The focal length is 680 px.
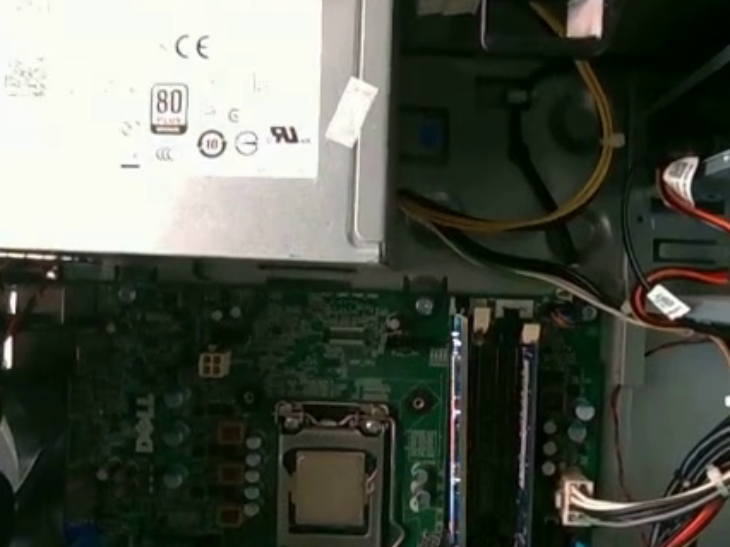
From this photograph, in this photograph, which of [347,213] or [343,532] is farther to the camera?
[343,532]

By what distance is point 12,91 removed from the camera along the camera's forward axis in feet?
0.545

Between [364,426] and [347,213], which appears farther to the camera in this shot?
[364,426]

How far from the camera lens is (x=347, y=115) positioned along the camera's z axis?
16.1 cm

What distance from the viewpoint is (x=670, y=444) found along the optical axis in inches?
12.06

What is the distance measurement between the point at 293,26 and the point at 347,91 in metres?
0.020

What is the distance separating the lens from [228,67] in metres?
0.163

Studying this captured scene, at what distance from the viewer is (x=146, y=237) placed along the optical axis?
16.4cm

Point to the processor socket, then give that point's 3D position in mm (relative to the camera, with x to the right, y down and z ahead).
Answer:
(331, 489), at (-14, 94, 296)

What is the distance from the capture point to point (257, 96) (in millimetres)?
162

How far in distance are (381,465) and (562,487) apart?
0.257 ft

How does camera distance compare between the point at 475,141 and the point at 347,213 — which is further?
the point at 475,141

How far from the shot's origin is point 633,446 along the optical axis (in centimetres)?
30.6

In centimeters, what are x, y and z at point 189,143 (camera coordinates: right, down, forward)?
(-4.1, -3.0, 16.3)

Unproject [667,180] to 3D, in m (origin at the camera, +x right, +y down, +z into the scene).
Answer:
(0.112, -0.034, 0.244)

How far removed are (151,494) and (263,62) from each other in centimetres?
21.9

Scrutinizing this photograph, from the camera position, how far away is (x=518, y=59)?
0.310m
